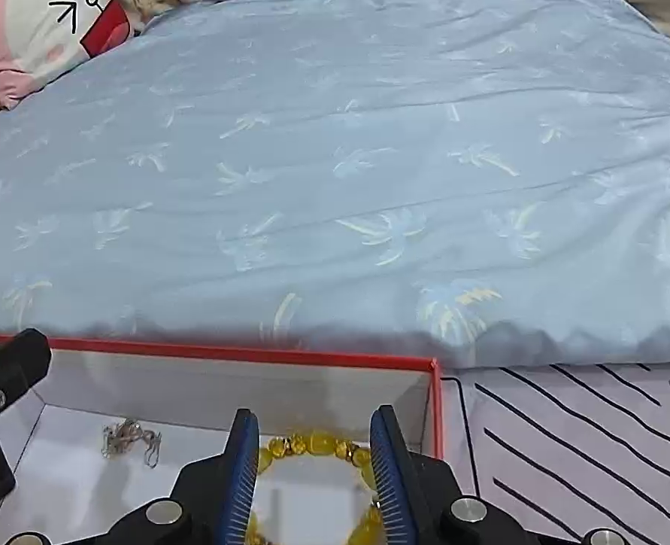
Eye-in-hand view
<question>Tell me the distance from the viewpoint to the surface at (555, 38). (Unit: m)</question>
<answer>The camera is 0.576 metres from the surface at (555, 38).</answer>
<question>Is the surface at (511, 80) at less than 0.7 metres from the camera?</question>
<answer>Yes.</answer>
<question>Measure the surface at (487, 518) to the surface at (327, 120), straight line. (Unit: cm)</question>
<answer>Best guess: 36.0 centimetres.</answer>
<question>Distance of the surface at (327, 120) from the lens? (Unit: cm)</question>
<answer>About 38.6 centimetres.</answer>
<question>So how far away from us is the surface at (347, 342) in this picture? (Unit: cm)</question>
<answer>Looks like 22.0 centimetres.</answer>
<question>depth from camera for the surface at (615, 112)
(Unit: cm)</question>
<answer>The depth is 39.2 centimetres.</answer>
